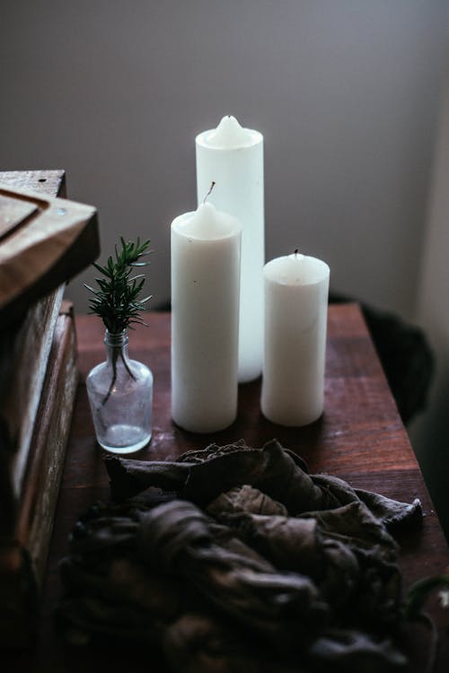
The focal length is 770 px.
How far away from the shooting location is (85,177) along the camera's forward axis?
50.4 inches

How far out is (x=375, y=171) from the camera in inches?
51.3

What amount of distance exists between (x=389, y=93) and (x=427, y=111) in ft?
0.24

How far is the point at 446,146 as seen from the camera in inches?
46.3

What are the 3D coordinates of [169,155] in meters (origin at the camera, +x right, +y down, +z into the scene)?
(-0.09, -0.30, 1.27)

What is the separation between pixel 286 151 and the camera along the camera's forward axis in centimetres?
128

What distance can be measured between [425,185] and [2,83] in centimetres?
72

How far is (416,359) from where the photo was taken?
118 cm

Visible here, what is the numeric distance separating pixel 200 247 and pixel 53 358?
19 centimetres

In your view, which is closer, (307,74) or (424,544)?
(424,544)

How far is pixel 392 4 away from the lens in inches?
46.3

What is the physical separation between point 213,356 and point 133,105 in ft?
2.00

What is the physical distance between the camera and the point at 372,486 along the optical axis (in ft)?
2.46

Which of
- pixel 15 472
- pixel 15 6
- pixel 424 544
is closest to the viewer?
pixel 15 472

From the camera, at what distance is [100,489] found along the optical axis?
0.75 meters

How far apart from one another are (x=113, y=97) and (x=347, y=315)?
1.70 feet

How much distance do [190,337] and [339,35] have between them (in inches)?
26.1

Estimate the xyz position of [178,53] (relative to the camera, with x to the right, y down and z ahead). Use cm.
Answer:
(-7, -44, 120)

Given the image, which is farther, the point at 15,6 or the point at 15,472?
the point at 15,6

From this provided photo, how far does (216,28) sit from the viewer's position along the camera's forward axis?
3.89 feet

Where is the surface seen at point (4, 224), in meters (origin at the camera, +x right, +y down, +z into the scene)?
(-0.17, -0.09, 0.60)

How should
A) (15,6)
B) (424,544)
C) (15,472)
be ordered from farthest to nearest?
(15,6)
(424,544)
(15,472)

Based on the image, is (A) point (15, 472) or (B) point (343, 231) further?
(B) point (343, 231)
